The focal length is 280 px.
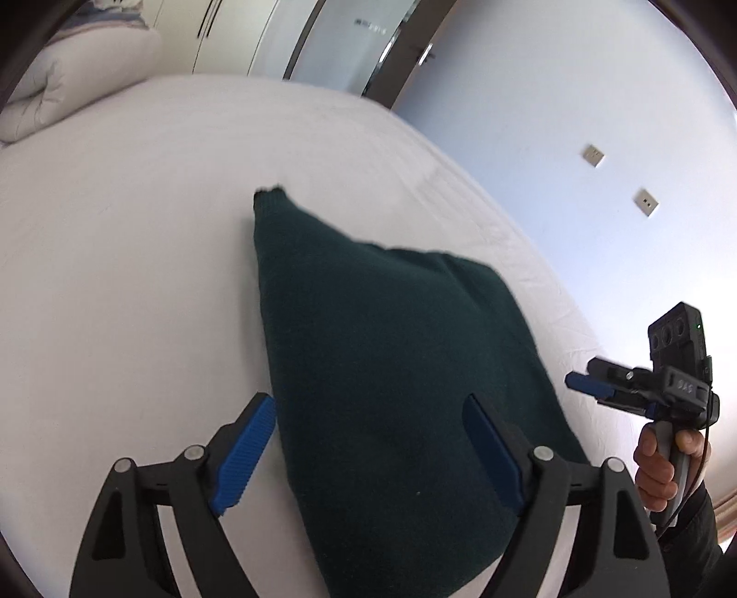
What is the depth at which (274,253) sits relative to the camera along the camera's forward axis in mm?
170

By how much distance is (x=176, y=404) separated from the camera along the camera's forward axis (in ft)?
0.37

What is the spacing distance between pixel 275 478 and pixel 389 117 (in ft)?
2.88

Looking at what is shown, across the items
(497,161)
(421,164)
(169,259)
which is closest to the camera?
(169,259)

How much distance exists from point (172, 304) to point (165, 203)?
4.57 inches

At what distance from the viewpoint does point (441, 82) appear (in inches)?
46.28

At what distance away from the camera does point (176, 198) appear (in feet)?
0.62

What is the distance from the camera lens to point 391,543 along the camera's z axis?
103mm

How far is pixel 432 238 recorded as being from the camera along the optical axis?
0.981ft

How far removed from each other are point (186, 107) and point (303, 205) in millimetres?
405

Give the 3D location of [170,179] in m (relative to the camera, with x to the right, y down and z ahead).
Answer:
(-0.193, -0.137, 0.203)

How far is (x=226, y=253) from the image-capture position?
0.18m

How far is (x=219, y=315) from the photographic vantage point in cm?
15.2

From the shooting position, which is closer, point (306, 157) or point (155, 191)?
point (155, 191)

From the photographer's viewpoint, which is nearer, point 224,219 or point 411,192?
point 224,219

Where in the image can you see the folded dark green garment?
(392, 368)

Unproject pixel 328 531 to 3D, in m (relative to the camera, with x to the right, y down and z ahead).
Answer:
(-0.018, 0.100, 0.105)

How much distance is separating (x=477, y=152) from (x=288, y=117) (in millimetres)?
1142
